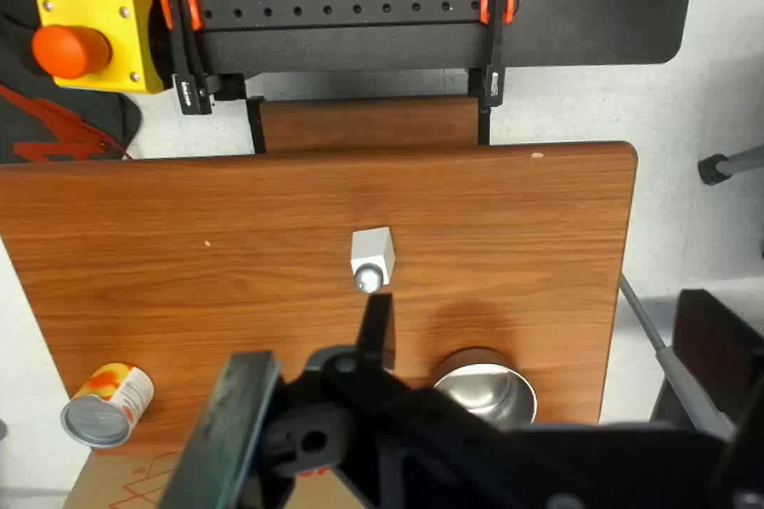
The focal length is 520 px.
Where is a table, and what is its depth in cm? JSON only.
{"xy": [203, 297], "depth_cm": 51.7}
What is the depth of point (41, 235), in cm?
47.7
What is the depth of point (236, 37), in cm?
45.2
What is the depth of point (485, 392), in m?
0.584
